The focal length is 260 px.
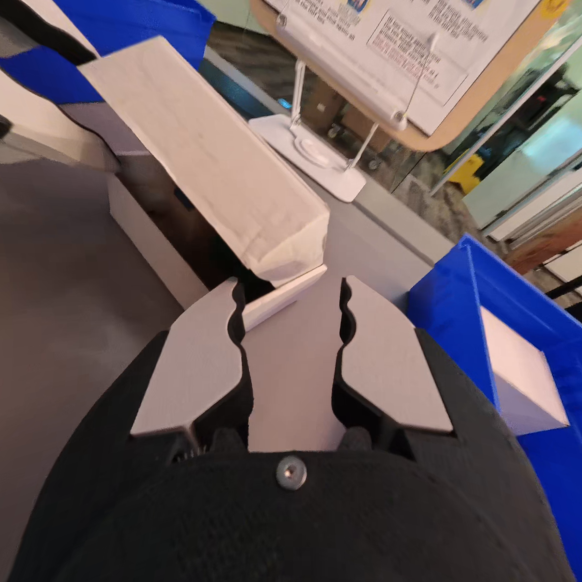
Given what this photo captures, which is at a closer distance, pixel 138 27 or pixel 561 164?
pixel 138 27

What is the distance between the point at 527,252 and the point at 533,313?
9.183ft

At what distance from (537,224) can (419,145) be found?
4720mm

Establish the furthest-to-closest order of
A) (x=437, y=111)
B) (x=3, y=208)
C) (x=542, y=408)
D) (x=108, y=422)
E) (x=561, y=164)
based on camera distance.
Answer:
(x=561, y=164), (x=437, y=111), (x=542, y=408), (x=3, y=208), (x=108, y=422)

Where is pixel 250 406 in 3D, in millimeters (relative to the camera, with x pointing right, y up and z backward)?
(-12, -36, -78)

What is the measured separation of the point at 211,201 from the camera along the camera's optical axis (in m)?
0.123

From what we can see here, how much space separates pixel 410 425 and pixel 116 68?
212 mm

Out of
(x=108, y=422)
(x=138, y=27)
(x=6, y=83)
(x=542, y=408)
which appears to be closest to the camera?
(x=108, y=422)

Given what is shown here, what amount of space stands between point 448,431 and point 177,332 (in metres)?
0.086

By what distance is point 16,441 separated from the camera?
4.93 inches

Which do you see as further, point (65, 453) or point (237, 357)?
point (237, 357)

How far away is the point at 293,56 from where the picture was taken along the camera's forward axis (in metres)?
4.573

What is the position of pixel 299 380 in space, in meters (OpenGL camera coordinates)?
(0.006, -0.075, -0.213)

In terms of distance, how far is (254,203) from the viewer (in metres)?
0.124

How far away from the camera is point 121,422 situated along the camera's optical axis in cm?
6.3

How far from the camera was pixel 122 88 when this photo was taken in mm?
138

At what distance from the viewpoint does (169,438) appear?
0.060 meters

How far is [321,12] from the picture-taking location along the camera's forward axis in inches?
12.86

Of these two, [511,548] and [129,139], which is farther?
[129,139]

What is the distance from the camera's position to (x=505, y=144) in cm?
448.8

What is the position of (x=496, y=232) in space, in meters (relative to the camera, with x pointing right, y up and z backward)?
(2.841, 0.812, -3.543)

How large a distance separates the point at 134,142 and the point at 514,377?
47.9cm

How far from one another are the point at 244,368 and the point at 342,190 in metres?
0.448
